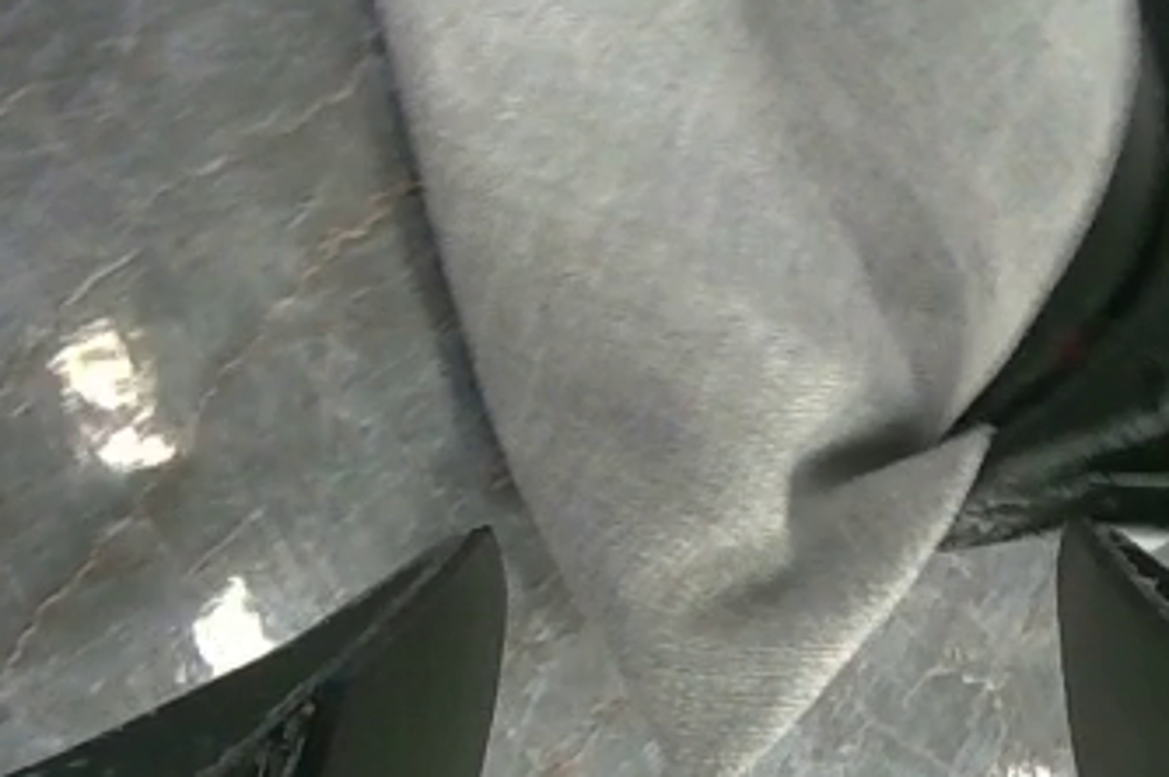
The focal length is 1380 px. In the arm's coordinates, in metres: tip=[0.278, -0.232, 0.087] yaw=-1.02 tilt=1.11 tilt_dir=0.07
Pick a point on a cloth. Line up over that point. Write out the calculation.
Cloth: pixel (761, 99)
Going straight down, the gripper lands at: (424, 534)
Offset right in the image ≈ 0.066 m
Offset up in the image ≈ 0.078 m
Image right, in the arm's axes = (cos(yaw), sin(yaw)) = (cos(-1.02), sin(-1.02)) = (0.523, -0.852)
Image up, in the arm's axes = (-sin(yaw), cos(yaw)) = (0.852, 0.523)
Move = offset right × image right + offset up × image up = 0.066 × (0.523, -0.852) + 0.078 × (0.852, 0.523) = (0.101, -0.015) m
Target = tip + move = (0.278, -0.232) + (0.101, -0.015) = (0.379, -0.247) m
Distance to move = √(0.101² + (-0.015)²) = 0.102 m
Lined up to begin with (within 0.02 m)? 0.102 ≥ 0.02, so no
